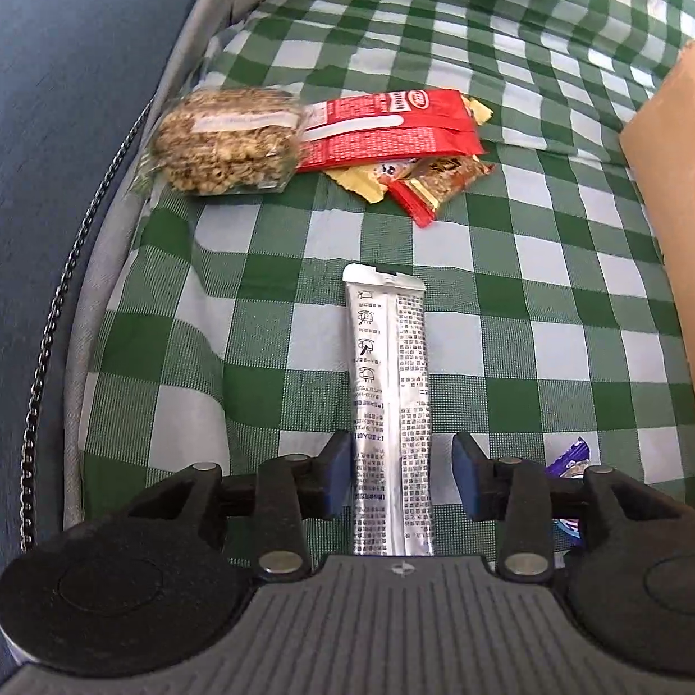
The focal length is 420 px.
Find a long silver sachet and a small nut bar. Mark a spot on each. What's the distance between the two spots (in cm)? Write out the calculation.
Long silver sachet: pixel (389, 387), depth ≈ 16.9 cm
Small nut bar: pixel (446, 178), depth ≈ 22.2 cm
Difference across the image ≈ 11.3 cm
Depth difference = 22.2 - 16.9 = 5.3 cm
Straight-line distance = sqrt(difference across the image^2 + depth difference^2) = sqrt(11.3^2 + 5.3^2) = 12.5 cm
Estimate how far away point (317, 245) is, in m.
0.204
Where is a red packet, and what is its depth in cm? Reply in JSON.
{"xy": [389, 128], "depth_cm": 21.4}
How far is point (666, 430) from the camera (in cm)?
20.2
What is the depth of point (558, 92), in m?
0.311
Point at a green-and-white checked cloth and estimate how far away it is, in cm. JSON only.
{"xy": [529, 301], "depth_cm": 21.7}
